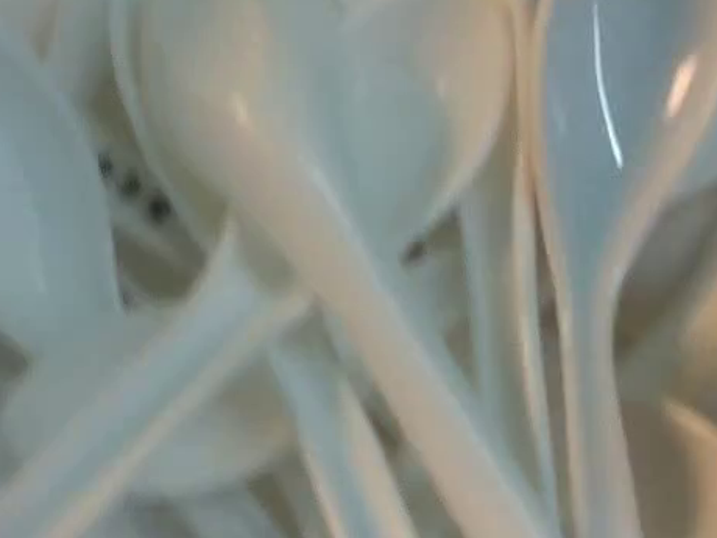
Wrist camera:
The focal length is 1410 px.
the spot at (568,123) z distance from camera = 0.26 m
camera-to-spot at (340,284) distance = 0.24 m
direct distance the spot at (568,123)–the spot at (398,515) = 0.08 m
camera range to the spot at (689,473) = 0.26 m
